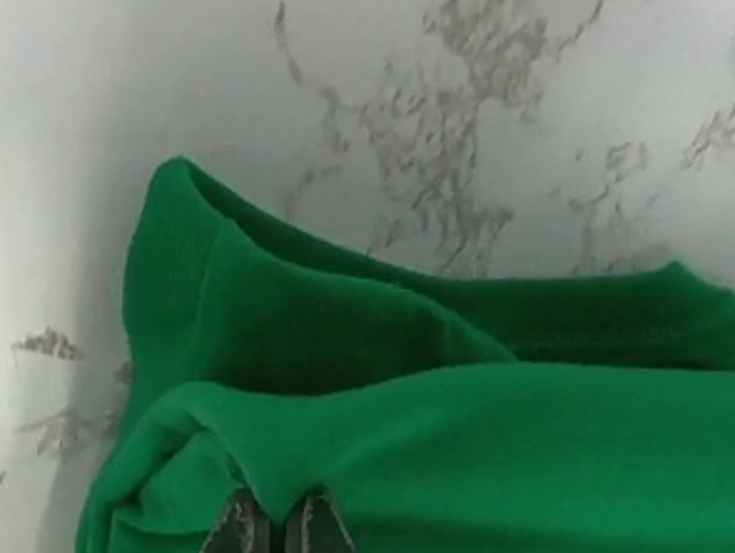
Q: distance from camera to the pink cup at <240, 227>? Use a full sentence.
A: I don't see any pink cup in this image.
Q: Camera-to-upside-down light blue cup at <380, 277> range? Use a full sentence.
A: I can't answer that: there isn't an upside-down light blue cup in the photo.
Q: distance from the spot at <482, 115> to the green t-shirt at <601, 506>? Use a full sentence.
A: Going straight from the spot at <482, 115> to the green t-shirt at <601, 506> covers 9.1 cm.
